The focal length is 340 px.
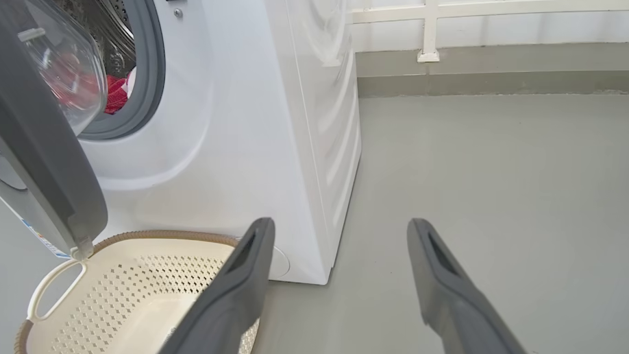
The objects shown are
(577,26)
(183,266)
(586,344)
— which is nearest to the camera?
(586,344)

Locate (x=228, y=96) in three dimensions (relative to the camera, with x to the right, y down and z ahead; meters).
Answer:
(-0.094, -0.088, 0.380)

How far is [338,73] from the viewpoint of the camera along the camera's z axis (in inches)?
24.45

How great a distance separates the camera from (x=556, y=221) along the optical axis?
0.63 metres

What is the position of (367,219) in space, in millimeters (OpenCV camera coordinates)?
(114, 94, 721)

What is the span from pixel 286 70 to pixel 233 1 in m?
0.08

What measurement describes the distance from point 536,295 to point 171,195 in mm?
597

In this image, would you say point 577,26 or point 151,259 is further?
point 577,26

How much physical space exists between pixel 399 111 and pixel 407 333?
770 mm

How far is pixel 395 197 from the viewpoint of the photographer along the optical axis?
2.504ft

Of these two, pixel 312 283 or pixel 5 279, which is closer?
pixel 312 283

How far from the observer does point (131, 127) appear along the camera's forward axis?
0.47 m

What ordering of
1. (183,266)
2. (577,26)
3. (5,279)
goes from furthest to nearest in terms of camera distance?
(577,26) > (5,279) > (183,266)

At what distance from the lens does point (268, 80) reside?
0.36 m

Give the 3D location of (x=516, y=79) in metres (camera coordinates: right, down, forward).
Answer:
(0.635, -0.308, 1.049)

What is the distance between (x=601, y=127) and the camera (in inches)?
33.83

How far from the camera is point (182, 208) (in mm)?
521

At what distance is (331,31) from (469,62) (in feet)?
2.69

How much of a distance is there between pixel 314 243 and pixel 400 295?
188 millimetres

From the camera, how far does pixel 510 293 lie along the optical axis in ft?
1.73

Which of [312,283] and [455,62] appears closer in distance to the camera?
[312,283]

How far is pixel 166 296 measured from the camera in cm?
62.3

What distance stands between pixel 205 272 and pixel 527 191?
0.68m
